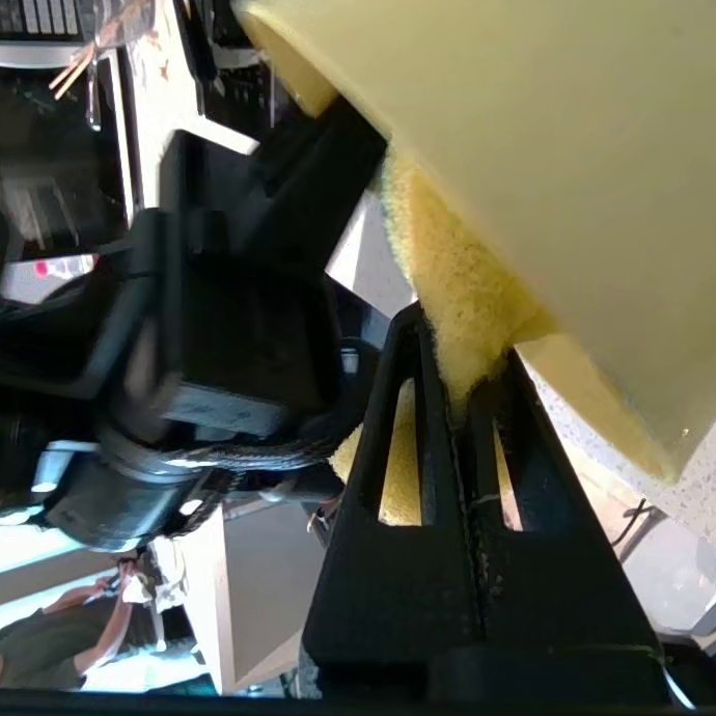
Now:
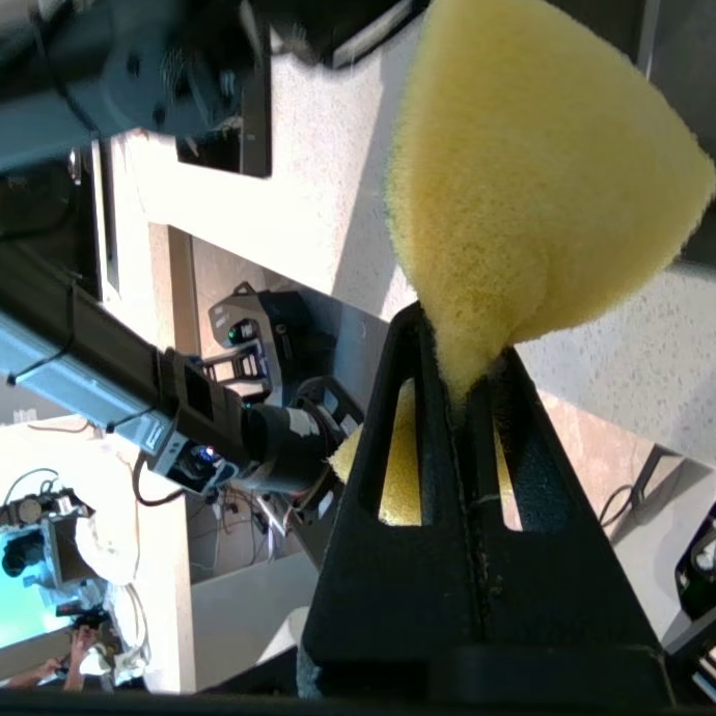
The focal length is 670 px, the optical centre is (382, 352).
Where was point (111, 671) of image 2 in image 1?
[153, 600]
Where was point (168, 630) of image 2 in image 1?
[204, 571]
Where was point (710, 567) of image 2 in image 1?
out of view
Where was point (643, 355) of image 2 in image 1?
out of view
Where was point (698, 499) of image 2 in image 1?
out of view
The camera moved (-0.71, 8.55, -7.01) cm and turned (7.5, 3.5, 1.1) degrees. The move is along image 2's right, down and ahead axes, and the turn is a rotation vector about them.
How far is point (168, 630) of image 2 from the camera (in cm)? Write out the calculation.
Same point in image 1: (204, 571)
Lens distortion: small
With the camera's turn undone = (204, 571) rotated by (-7.5, -3.5, -1.1) degrees = (154, 682)
Disparity in y = 682 - 630 = 52 px
Pixels from centre = 682 - 352 = 330 px
Depth = (focal length × move down - pixels from centre × move ahead) / disparity = (670 × 8.55 - 330 × (-7.01)) / 52 = (5728.5 - (-2313.3)) / 52 = 8041.8 / 52 = 154.7 cm
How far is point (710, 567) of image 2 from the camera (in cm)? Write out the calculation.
Same point in image 1: out of view, so can't triangulate
Estimated depth ≈ 106.4 cm
